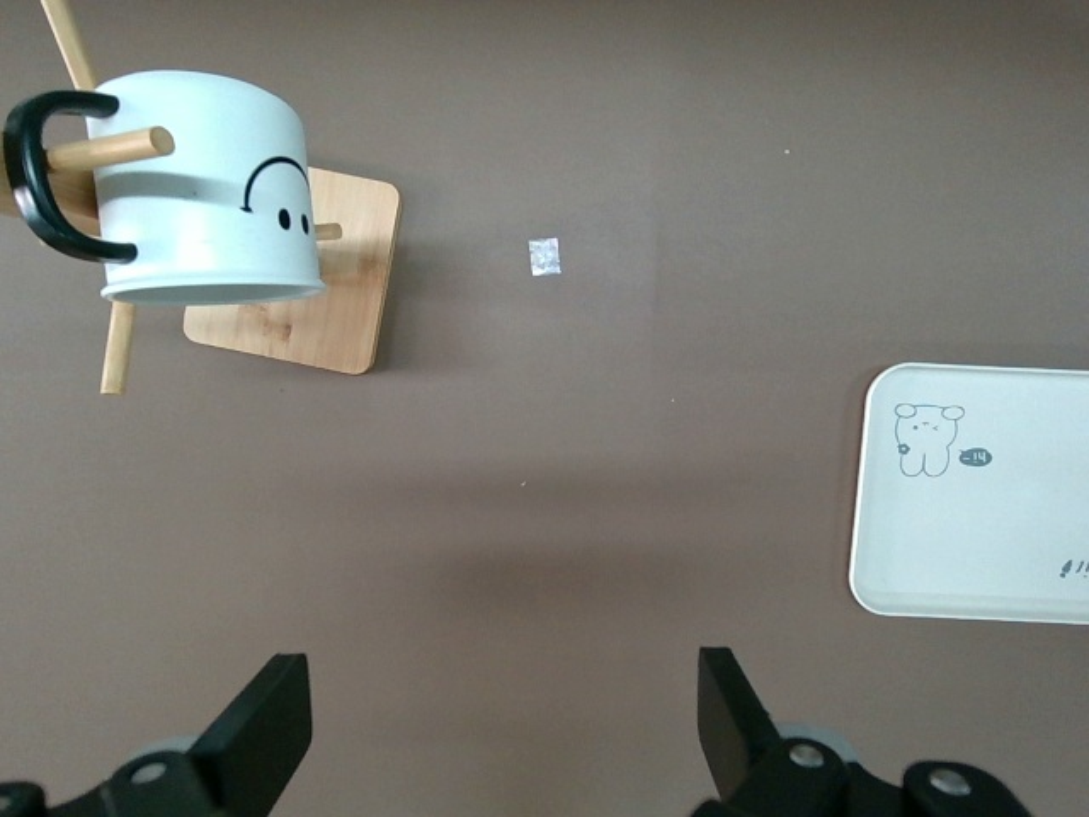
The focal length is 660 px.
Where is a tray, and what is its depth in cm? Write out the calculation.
Position in the image: (974, 463)
Endpoints: (967, 618), (979, 367)
Size in pixels = √((979 - 967)² + (618 - 367)²) = 251 px
Actual size ≈ 22.1 cm
Depth = focal length × actual size / size in pixels = 660 × 22.1 / 251 = 58.1 cm
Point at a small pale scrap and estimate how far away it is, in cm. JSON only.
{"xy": [541, 247], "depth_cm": 55.3}
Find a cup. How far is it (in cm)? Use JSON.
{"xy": [206, 222], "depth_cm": 27.2}
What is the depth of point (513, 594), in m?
0.583
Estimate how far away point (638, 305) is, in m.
0.556
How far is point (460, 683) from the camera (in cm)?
59.2
